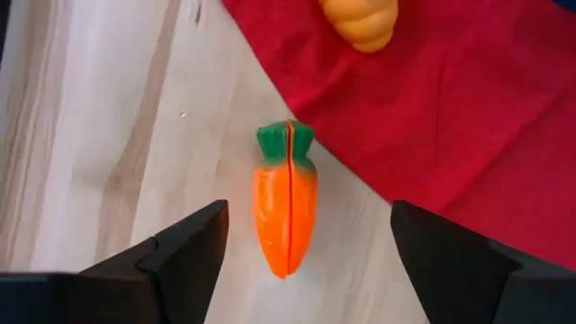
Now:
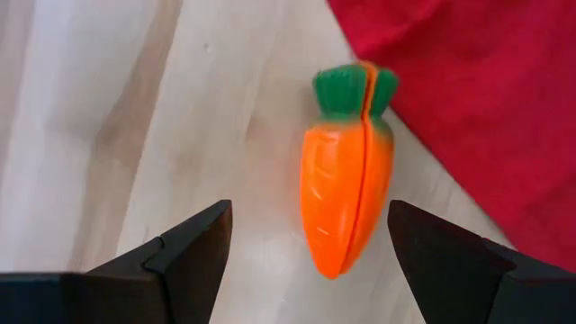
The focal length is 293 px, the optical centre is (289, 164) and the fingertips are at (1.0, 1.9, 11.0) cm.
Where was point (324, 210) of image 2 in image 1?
[268, 227]
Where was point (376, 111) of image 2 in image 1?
[298, 154]
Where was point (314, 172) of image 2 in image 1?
[259, 200]
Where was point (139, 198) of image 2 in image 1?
[138, 229]
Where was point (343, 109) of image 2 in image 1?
[274, 155]
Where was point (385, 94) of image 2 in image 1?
[303, 142]
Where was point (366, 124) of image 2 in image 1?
[291, 165]
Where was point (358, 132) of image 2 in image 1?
[285, 171]
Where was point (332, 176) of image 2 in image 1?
[270, 203]
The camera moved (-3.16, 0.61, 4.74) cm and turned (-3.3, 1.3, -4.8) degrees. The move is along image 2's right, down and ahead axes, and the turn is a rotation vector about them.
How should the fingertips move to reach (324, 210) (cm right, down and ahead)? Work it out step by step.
In image 1: (268, 227)
Lens distortion: small
Corrected for the turn = (268, 227) rotated by (3.3, -1.3, 4.8) degrees = (257, 207)
Disparity in x = 257 - 324 = -67 px
Pixels from centre = 257 - 289 = -32 px
Depth = (focal length * move right - pixels from centre * move ahead) / disparity = (293 * (-3.16) - (-32) * 4.74) / (-67) = (-925.88 - (-151.68)) / (-67) = -774.2 / (-67) = 11.6 cm
Right of the camera = (x - centre x) * depth / focal length = (324 - 289) * 11.6 / 293 = 1.4 cm
Down from the camera = (y - centre y) * depth / focal length = (210 - 164) * 11.6 / 293 = 1.8 cm
From the fingertips = (right, down, depth) - fingertips = (1.4, 1.8, 11.6) - (1.0, 1.9, 11.0) = (0.4, -0.1, 0.6) cm
Would the fingertips close on that exact spot? maybe
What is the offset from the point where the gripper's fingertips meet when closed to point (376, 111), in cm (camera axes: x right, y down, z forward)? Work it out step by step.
In image 1: (298, 154)
Lens distortion: small
Corrected for the turn = (298, 154) rotated by (3.3, -1.3, 4.8) degrees = (293, 138)
Disparity in x = 293 - 376 = -83 px
Pixels from centre = 293 - 289 = 4 px
Depth = (focal length * move right - pixels from centre * move ahead) / disparity = (293 * (-3.16) - 4 * 4.74) / (-83) = (-925.88 - 18.96) / (-83) = -944.84 / (-83) = 11.4 cm
Right of the camera = (x - centre x) * depth / focal length = (376 - 289) * 11.4 / 293 = 3.4 cm
Down from the camera = (y - centre y) * depth / focal length = (111 - 164) * 11.4 / 293 = -2.1 cm
From the fingertips = (right, down, depth) - fingertips = (3.4, -2.1, 11.4) - (1.0, 1.9, 11.0) = (2.4, -4.0, 0.4) cm
Would the fingertips close on that exact spot? no
